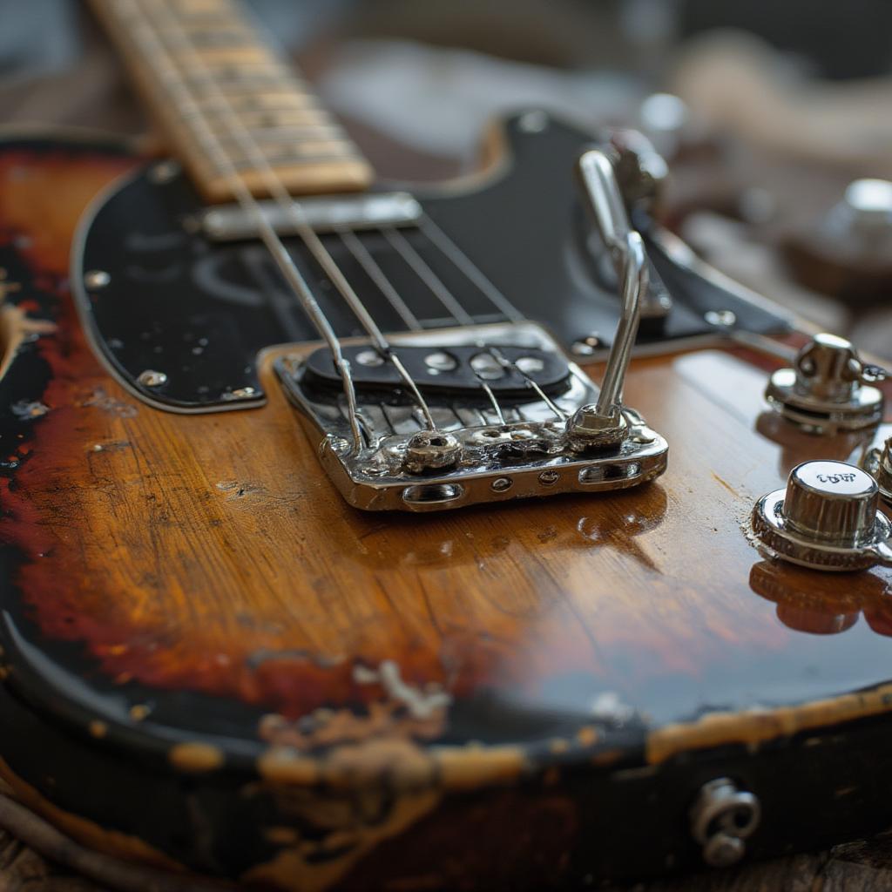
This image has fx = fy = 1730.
How long does the fret at 266,118 measure from end to end? In centimeters, please. Leave out the unit. 5.2
Range to the black pickguard at 256,309? In centimeters, please. Leave out the unit. 47.3
For the log: distance between the fret at 266,118 and the black pickguard at 256,309? In centimeters, please. Leave out the unit. 15.2
How far back from the lens is the fret at 266,118? In centimeters, please. Leave out the unit. 60.3
